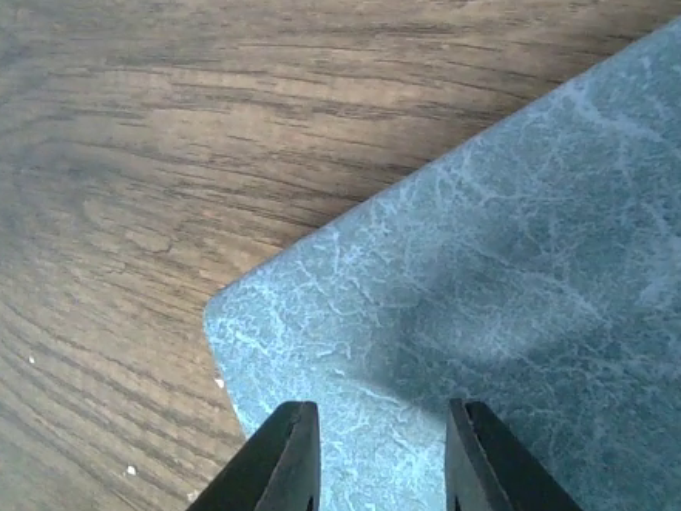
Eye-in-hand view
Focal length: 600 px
Between point <144, 270> and the case at pixel <576, 236>, the object deeper in the scene is point <144, 270>.
The camera is separated from point <607, 79> by 7.5cm.
Point <150, 431> lies at roughly 21.4cm from the camera.
